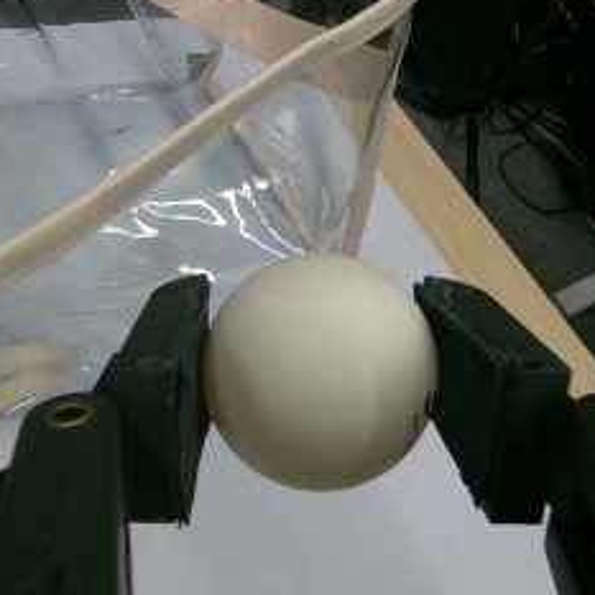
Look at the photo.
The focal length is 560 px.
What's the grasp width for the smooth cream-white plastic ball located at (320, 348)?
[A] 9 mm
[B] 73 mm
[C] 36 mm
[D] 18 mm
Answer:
C
